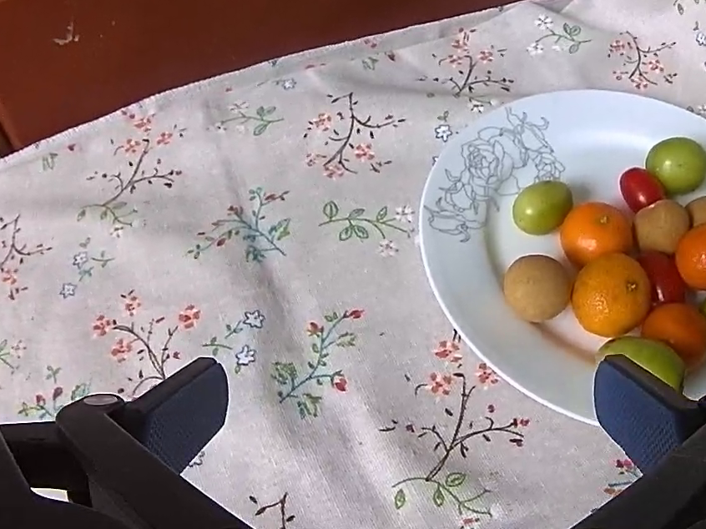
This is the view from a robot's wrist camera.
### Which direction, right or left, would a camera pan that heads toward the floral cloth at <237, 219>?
Left

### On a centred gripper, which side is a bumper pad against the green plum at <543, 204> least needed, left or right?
Left

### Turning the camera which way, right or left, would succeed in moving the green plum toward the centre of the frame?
Right

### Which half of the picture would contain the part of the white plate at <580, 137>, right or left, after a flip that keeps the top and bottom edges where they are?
Left

